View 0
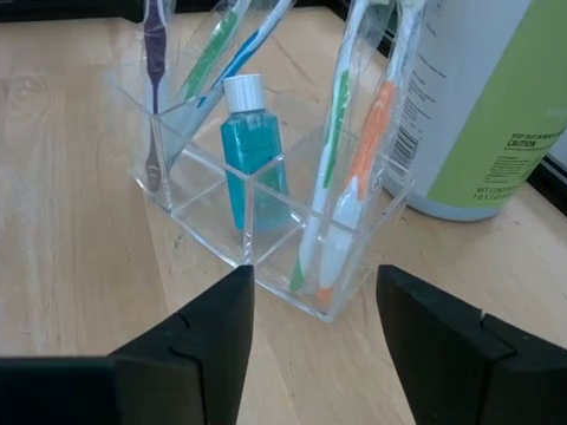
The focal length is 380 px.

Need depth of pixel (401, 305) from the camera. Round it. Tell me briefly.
About 0.09 meters.
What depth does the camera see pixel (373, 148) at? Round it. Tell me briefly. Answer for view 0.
Roughly 0.19 meters from the viewpoint.
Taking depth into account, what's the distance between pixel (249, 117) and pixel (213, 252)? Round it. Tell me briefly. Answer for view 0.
My estimate is 0.09 meters.
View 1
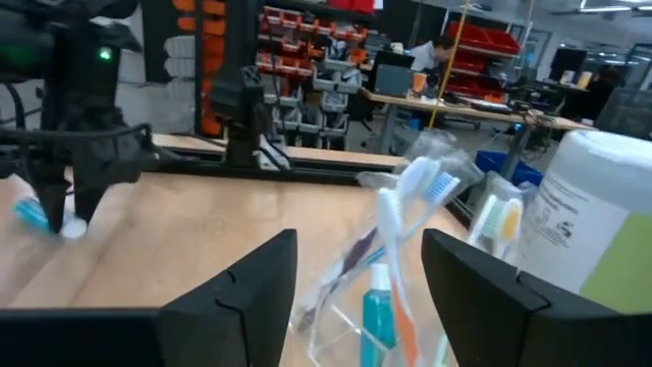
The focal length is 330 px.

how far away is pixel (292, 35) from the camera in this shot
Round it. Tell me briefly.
Pixel (292, 35) sits about 2.00 meters away.
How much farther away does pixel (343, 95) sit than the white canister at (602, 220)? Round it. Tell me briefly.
About 1.92 meters.
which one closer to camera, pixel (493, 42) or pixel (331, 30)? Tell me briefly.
Looks like pixel (331, 30).
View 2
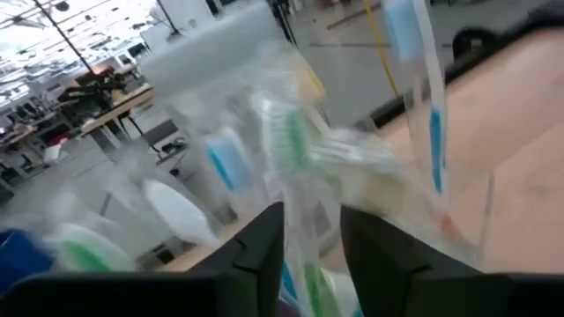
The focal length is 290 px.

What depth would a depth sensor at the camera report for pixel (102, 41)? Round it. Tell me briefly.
About 3.73 meters.
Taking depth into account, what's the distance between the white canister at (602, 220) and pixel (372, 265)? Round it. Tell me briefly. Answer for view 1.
Best guess: 0.16 meters.
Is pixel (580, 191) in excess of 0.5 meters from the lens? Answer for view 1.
No.
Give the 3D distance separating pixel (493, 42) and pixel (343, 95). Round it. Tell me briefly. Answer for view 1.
About 3.05 meters, straight-line.
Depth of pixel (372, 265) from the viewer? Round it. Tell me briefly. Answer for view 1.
It's about 0.27 meters away.
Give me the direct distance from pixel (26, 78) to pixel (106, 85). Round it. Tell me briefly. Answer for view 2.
Looks like 2.25 meters.
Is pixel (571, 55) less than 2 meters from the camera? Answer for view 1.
No.
